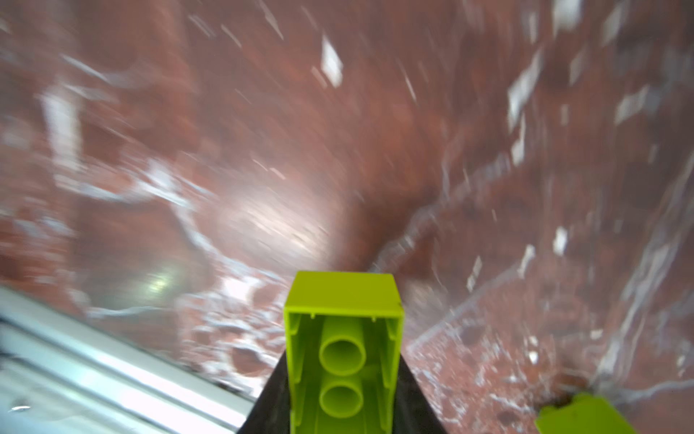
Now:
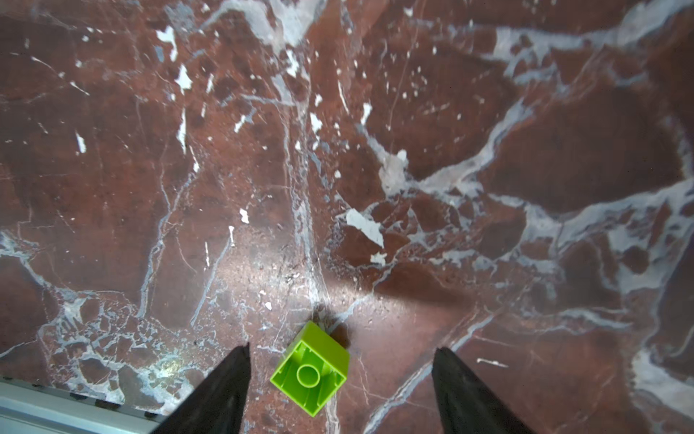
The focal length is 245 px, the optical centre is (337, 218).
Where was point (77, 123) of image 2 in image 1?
[333, 22]
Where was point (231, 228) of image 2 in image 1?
[530, 250]
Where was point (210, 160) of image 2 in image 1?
[547, 148]
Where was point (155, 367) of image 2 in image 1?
hidden
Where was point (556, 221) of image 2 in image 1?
out of view
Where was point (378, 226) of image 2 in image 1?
out of view
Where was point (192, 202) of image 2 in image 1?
[484, 199]
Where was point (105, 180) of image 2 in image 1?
[351, 129]
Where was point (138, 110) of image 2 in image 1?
[459, 32]
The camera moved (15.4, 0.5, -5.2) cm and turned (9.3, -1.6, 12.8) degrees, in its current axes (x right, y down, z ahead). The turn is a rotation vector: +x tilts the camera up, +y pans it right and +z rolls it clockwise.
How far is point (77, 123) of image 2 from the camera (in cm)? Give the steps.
In image 1: (333, 22)
Lens distortion: small, but non-square pixels can throw off triangulation
Estimated depth ≈ 15.7 cm
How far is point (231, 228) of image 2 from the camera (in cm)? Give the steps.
In image 1: (530, 250)
Lens distortion: small
Without the rotation = (530, 250) rotated by (-9.3, 1.6, -12.8) degrees = (552, 245)
Parallax in x = 552 - 231 = 321 px
Pixels from centre = 552 - 337 = 215 px
Depth = (focal length * move right - pixels from centre * move ahead) / parallax = (245 * 15.4 - 215 * (-5.2)) / 321 = (3773 - (-1118)) / 321 = 4891 / 321 = 15.2 cm
